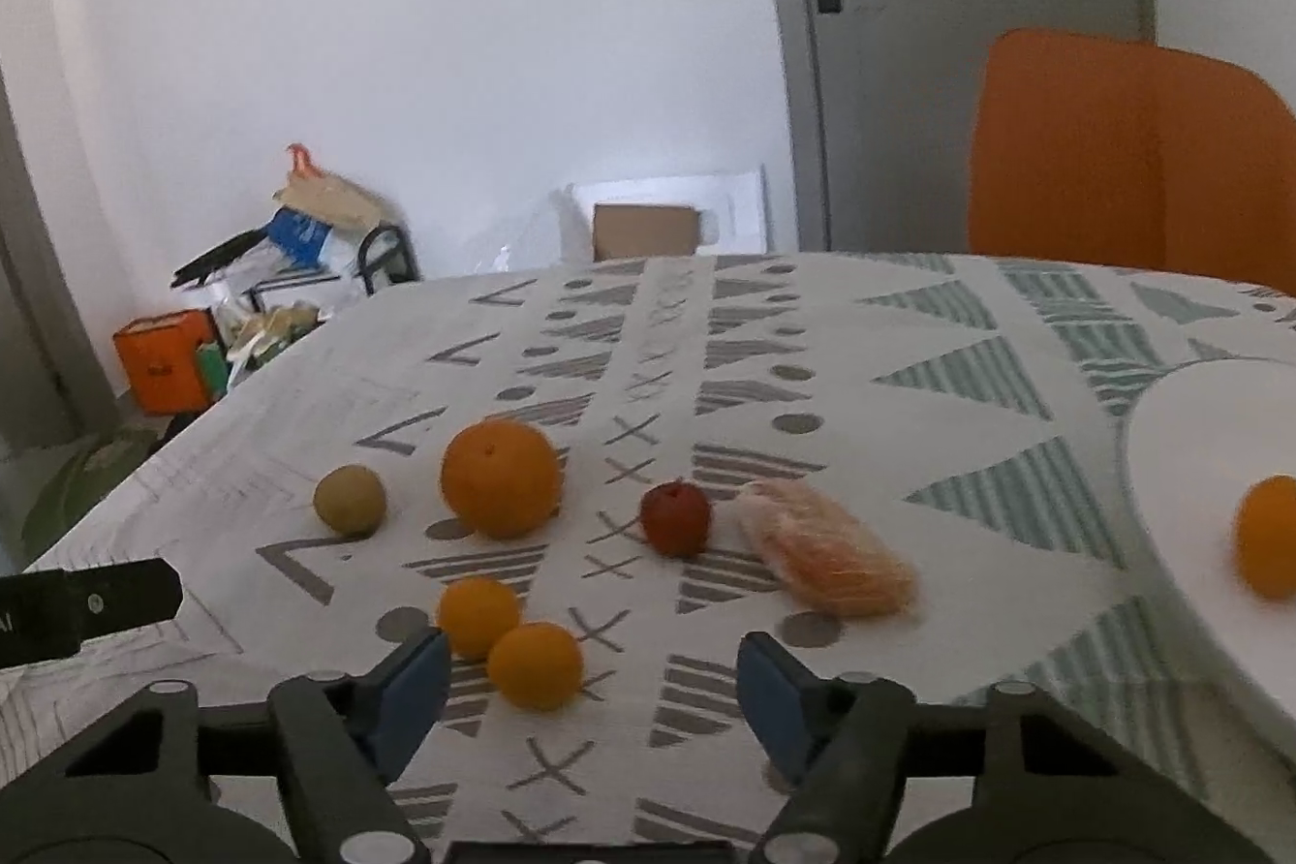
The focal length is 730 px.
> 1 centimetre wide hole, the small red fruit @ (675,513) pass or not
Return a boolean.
False
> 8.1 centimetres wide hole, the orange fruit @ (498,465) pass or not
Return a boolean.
True
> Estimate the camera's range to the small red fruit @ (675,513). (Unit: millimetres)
Approximately 224 millimetres
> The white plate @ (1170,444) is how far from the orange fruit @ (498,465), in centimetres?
Approximately 22.6 centimetres
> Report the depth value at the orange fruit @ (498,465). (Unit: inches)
Approximately 9.3 inches
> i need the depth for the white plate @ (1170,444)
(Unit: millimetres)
Approximately 180 millimetres
